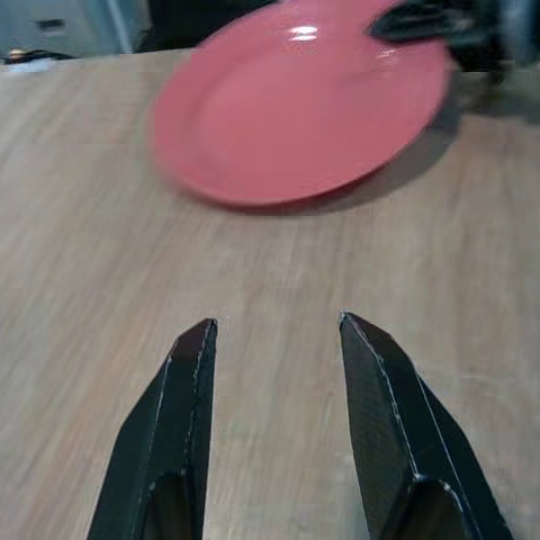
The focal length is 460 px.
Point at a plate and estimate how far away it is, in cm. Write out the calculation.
Pixel: (235, 128)
Opposite edges: (153, 147), (444, 50)
Size in pixels = √((444 − 153)² + (147 − 50)²) = 307 px
Actual size ≈ 21.8 cm
Distance = focal length × actual size ÷ size in pixels = 460 × 21.8 ÷ 307 = 32.7 cm
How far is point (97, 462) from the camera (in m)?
0.221
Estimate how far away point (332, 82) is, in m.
0.363
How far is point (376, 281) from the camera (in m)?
0.253
